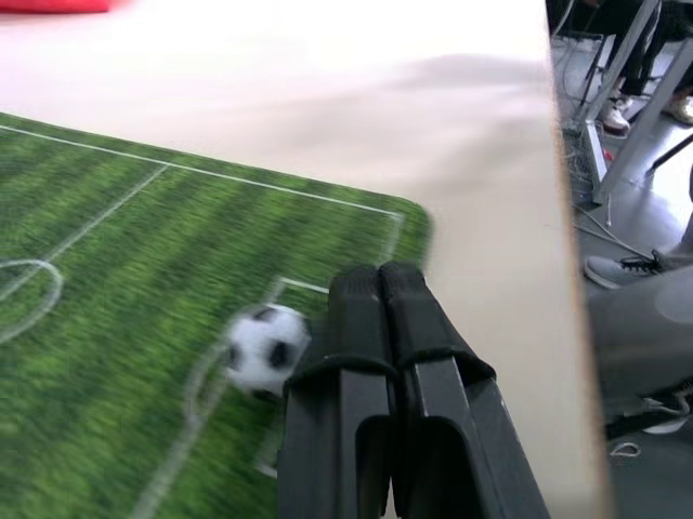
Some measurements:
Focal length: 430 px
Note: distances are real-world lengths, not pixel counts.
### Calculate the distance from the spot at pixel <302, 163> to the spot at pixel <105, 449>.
about 0.129 m

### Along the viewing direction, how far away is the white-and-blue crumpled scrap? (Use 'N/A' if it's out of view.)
N/A

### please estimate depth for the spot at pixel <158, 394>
about 0.098 m

